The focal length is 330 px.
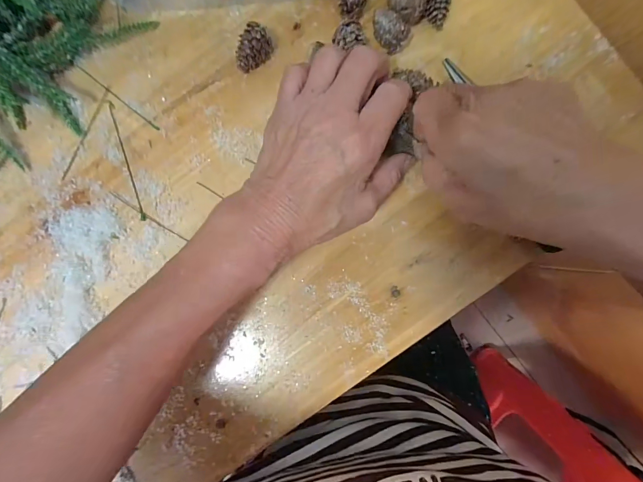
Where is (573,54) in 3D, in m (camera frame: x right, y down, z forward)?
(0.196, -0.145, 0.258)

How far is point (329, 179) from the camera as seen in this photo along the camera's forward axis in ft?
0.640

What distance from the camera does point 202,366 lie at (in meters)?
0.264

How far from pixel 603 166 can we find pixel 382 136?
0.106 metres

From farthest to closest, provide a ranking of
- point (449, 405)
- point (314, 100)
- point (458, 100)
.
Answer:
1. point (449, 405)
2. point (314, 100)
3. point (458, 100)

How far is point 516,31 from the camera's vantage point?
0.855 ft

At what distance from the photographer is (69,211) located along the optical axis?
26.8 centimetres

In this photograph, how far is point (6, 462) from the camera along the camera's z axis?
14.8cm

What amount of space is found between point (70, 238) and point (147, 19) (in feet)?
0.624

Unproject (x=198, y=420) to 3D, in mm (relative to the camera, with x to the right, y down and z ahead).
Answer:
(-97, 141, 262)

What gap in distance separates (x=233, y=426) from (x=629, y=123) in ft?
1.270

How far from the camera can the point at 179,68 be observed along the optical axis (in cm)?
27.1

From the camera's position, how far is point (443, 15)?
0.821ft

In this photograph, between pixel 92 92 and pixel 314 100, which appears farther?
pixel 92 92

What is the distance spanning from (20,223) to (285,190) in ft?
0.775

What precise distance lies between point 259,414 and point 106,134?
0.257 m

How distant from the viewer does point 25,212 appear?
270 millimetres

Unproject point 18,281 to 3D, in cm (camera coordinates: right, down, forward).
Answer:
(-24.5, 3.3, 26.8)

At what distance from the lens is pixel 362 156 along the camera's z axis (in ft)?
0.622

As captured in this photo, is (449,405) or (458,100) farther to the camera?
(449,405)

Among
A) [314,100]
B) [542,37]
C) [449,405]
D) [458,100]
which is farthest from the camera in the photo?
[449,405]

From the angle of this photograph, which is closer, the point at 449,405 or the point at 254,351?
the point at 254,351

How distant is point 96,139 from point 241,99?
0.122 metres
